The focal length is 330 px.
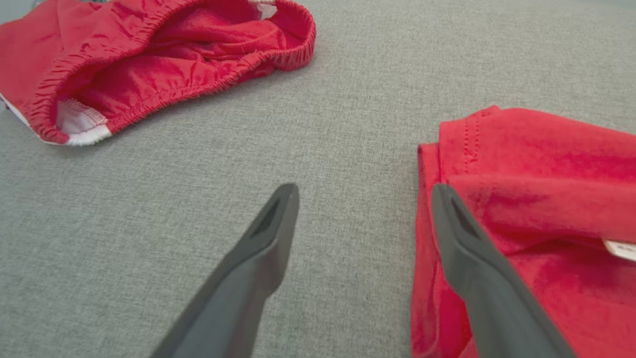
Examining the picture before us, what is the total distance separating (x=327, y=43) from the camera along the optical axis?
0.875 ft

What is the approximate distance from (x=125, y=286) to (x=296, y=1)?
30.6 cm

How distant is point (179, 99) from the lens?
21.3 cm

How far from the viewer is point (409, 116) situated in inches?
7.90

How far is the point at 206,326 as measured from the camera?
0.221ft

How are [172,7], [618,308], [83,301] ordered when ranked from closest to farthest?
[618,308] < [83,301] < [172,7]

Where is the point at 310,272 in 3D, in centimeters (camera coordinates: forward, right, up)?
(14.8, -0.3, -4.1)

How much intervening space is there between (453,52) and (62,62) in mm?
259

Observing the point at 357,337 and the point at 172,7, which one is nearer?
the point at 357,337

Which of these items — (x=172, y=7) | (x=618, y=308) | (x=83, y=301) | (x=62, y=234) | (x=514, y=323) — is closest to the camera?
(x=514, y=323)

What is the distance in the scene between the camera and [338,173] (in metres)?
0.178

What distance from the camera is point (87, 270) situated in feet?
0.524

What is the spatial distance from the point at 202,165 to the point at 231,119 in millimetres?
38

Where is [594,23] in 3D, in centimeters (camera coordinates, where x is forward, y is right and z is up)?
(27.8, 26.3, 14.9)

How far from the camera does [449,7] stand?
0.309m

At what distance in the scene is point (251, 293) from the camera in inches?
2.99

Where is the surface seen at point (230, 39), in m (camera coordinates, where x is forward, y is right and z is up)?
(0.245, -0.062, 0.102)

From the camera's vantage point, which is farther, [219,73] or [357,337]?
[219,73]

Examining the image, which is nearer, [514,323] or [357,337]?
[514,323]

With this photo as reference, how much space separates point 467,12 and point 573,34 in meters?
0.095

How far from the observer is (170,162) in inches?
7.64

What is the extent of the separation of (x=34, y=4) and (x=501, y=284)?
3.313 feet

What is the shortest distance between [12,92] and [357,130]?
22.5 cm
